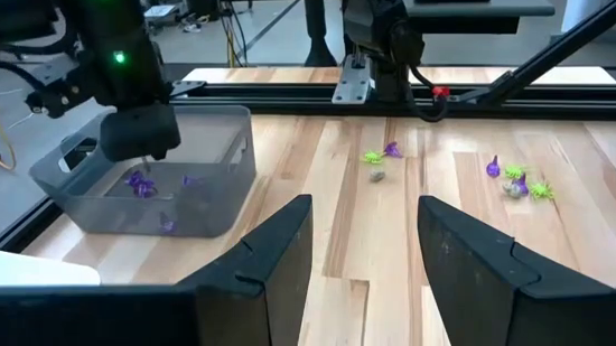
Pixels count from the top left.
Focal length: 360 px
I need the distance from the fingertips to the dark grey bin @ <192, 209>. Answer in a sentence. The gap from the gripper tips to the dark grey bin @ <192, 209> is around 28.1 centimeters.
